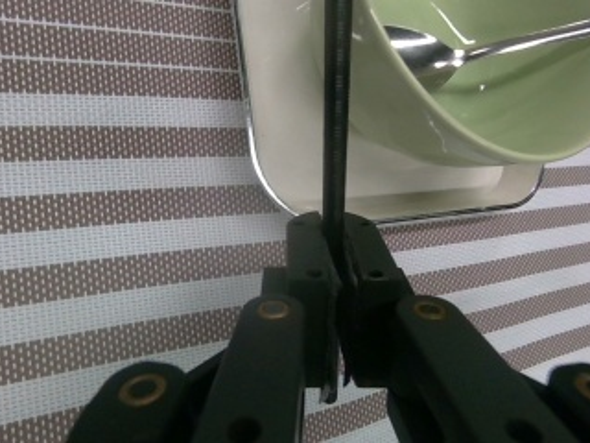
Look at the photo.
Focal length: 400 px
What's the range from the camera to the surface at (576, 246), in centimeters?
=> 23.2 cm
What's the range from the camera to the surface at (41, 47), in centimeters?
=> 13.0 cm
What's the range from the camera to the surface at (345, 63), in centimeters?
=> 8.6 cm
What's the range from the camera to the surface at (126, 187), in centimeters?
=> 13.6 cm
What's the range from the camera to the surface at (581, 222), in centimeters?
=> 23.7 cm
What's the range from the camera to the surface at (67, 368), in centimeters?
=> 12.3 cm
